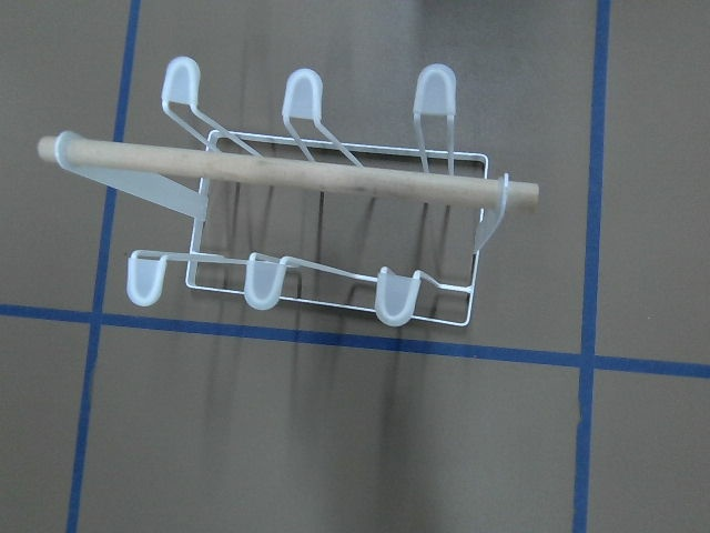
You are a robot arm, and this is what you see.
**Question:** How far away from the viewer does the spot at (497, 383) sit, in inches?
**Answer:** 15.2 in

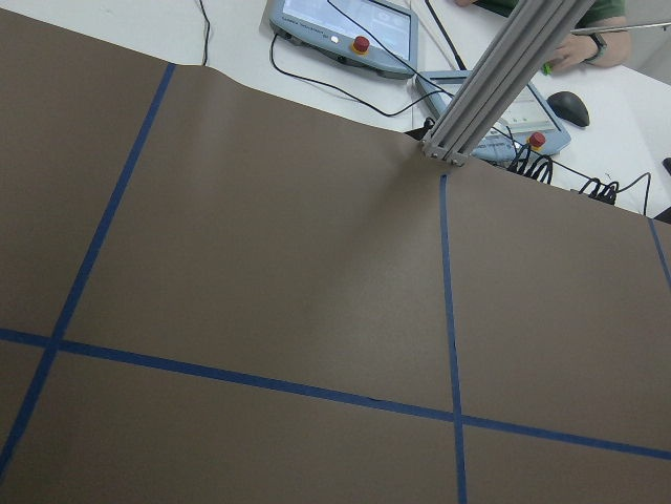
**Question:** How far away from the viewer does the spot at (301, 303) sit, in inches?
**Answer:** 20.7 in

